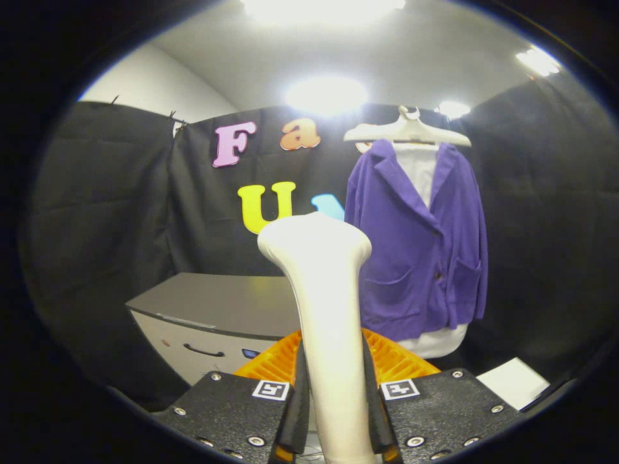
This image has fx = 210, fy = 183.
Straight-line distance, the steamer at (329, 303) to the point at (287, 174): 1.088 m.
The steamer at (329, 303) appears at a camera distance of 0.120 m.
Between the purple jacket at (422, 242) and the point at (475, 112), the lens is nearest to the purple jacket at (422, 242).
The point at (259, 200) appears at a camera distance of 1.115 m.
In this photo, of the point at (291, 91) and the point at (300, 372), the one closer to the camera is the point at (300, 372).
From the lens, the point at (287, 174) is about 1.120 m away.
